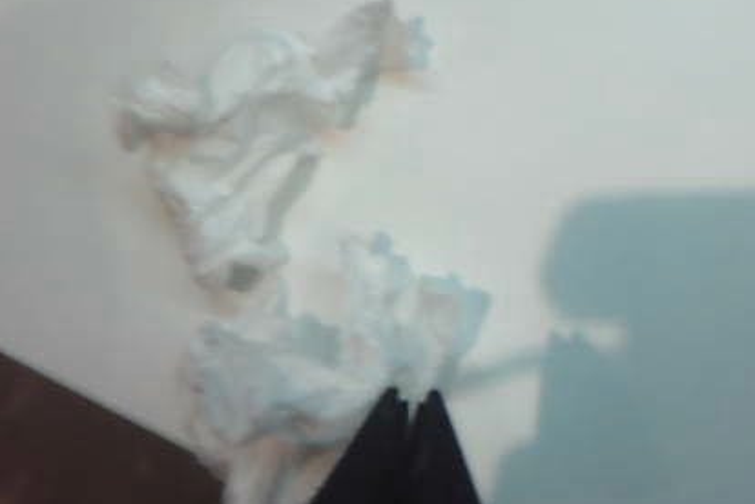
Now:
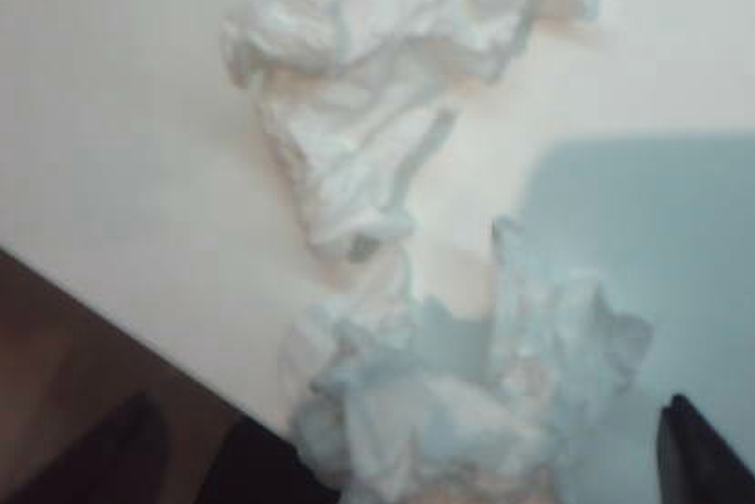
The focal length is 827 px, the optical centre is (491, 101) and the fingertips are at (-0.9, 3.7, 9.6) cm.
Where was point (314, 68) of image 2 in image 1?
[184, 127]
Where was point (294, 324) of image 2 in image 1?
[188, 348]
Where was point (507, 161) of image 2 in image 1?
[361, 190]
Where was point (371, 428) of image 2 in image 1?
[223, 395]
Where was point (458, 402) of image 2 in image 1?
[295, 370]
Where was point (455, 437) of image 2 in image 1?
[287, 393]
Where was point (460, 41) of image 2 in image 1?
[308, 94]
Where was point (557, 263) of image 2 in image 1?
[399, 266]
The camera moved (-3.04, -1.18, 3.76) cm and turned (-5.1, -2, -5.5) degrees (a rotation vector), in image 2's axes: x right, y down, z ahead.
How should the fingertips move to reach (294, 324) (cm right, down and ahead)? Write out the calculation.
In image 1: (188, 348)
Lens distortion: small
With the camera's turn undone = (188, 348) rotated by (5.1, 2, 5.5) degrees = (208, 240)
Parallax in x = 208 - 294 = -86 px
Pixels from centre = 208 - 491 = -283 px
Depth = (focal length * move right - pixels from centre * move ahead) / parallax = (827 * (-3.04) - (-283) * 3.76) / (-86) = (-2514.08 - (-1064.08)) / (-86) = -1450 / (-86) = 16.9 cm
Right of the camera = (x - centre x) * depth / focal length = (294 - 491) * 16.9 / 827 = -4.0 cm
Down from the camera = (y - centre y) * depth / focal length = (324 - 101) * 16.9 / 827 = 4.6 cm
Offset = (right, down, depth) - fingertips = (-4.0, 4.6, 16.9) - (-0.9, 3.7, 9.6) = (-3.1, 0.9, 7.3) cm
If I closed now, would that point be between the fingertips? no
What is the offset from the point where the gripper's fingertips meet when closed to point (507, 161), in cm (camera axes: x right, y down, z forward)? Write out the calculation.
In image 1: (361, 190)
Lens distortion: small
With the camera's turn undone = (361, 190) rotated by (5.1, 2, 5.5) degrees = (387, 105)
Parallax in x = 387 - 507 = -120 px
Pixels from centre = 387 - 491 = -104 px
Depth = (focal length * move right - pixels from centre * move ahead) / parallax = (827 * (-3.04) - (-104) * 3.76) / (-120) = (-2514.08 - (-391.04)) / (-120) = -2123.04 / (-120) = 17.7 cm
Right of the camera = (x - centre x) * depth / focal length = (507 - 491) * 17.7 / 827 = 0.3 cm
Down from the camera = (y - centre y) * depth / focal length = (161 - 101) * 17.7 / 827 = 1.3 cm
Offset = (right, down, depth) - fingertips = (0.3, 1.3, 17.7) - (-0.9, 3.7, 9.6) = (1.2, -2.4, 8.1) cm
If I closed now, would that point be between the fingertips? no
